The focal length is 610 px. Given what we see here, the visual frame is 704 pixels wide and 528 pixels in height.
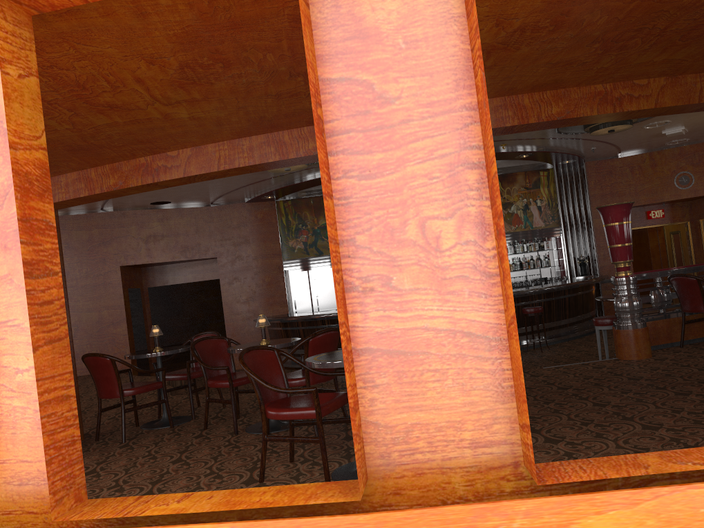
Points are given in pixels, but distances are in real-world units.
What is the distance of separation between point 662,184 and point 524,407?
13.4 metres

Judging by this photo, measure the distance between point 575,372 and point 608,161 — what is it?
895 centimetres

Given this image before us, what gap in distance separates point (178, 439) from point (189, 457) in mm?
688

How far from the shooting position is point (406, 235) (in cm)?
166

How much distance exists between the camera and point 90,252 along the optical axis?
12115 millimetres

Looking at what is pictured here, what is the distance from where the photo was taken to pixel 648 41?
335 cm

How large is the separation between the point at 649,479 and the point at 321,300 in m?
12.2

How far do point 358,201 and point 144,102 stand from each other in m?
2.11

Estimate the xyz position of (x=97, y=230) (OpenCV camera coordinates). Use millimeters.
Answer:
(-5060, -664, 12168)

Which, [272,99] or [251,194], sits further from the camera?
[251,194]

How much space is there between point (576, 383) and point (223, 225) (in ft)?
30.5

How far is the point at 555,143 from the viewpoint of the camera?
36.7 feet

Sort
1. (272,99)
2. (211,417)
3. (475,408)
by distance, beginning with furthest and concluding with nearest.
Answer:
(211,417), (272,99), (475,408)

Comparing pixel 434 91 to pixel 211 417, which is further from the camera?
pixel 211 417

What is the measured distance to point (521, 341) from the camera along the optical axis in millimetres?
10950

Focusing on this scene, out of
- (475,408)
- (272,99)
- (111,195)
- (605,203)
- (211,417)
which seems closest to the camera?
(475,408)

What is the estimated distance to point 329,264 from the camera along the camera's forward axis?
44.5 ft

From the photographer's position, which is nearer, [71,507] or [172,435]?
[71,507]

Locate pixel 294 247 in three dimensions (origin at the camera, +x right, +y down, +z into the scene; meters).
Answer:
(-1.27, -0.37, 13.55)

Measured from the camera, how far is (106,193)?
4.67 m

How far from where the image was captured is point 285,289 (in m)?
13.4

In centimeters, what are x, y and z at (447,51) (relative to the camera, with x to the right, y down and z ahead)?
(26, -57, 165)

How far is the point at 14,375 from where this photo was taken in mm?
1835
